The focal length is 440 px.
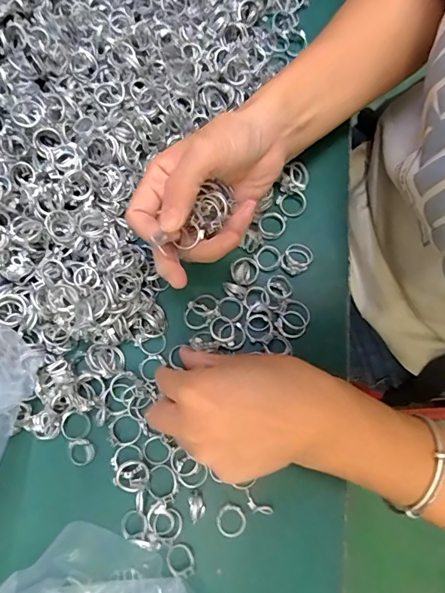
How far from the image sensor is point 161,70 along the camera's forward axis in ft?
1.190

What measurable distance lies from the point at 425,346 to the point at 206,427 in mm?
270

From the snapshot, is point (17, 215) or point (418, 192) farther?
point (17, 215)

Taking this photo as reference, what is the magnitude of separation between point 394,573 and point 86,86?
3.733 ft

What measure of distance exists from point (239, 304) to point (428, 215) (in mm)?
144

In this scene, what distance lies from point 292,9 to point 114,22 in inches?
6.43

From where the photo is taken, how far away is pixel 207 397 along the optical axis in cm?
23.3

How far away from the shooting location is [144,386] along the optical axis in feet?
1.026

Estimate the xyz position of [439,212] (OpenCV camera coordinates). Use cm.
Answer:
(12.2, -4.7, 24.9)

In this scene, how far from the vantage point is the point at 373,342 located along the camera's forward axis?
0.463 metres

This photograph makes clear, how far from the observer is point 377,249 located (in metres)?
0.422

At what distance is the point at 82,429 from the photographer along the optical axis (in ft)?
1.022

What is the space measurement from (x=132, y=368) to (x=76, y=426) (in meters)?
0.057

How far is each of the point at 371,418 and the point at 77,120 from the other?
0.985ft

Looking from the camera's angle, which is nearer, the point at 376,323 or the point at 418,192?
the point at 418,192

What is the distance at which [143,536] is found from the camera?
0.291 metres

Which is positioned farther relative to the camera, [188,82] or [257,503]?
[188,82]

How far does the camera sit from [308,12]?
1.385 ft

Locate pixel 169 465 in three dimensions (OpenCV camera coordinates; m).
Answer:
(-0.038, 0.120, 0.306)

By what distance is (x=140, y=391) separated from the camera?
0.311 metres

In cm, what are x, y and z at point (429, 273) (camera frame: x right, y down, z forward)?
(13.7, -1.5, 29.1)

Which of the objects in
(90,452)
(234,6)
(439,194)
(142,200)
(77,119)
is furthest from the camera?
(234,6)

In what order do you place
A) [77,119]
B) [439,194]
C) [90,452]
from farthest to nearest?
[77,119]
[90,452]
[439,194]
